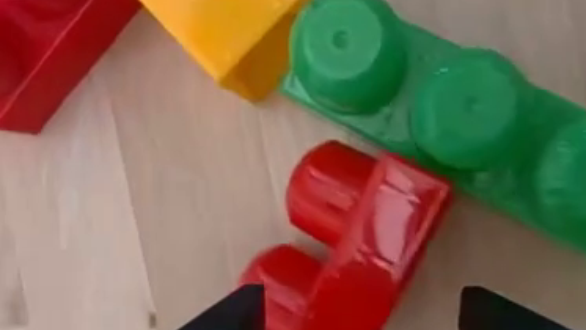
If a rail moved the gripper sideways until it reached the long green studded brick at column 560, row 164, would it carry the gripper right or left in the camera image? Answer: right
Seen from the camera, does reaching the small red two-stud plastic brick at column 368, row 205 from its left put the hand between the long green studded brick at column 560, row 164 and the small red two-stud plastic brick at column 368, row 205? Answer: no
